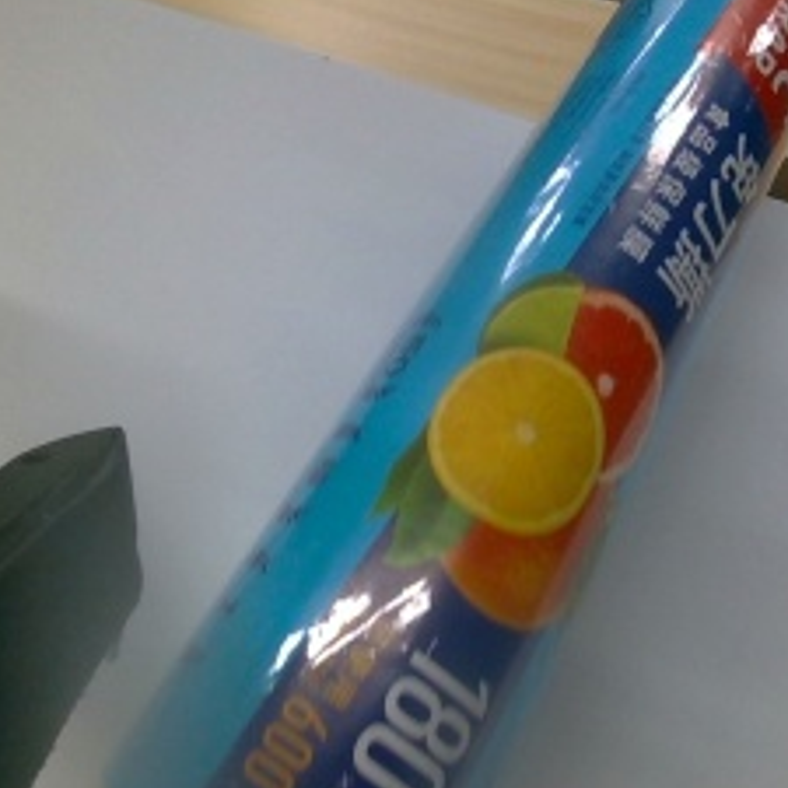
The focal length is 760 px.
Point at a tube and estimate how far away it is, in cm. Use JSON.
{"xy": [330, 712], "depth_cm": 10.7}
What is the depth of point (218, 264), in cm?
21.9
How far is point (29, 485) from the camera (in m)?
0.077
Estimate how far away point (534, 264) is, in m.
0.141
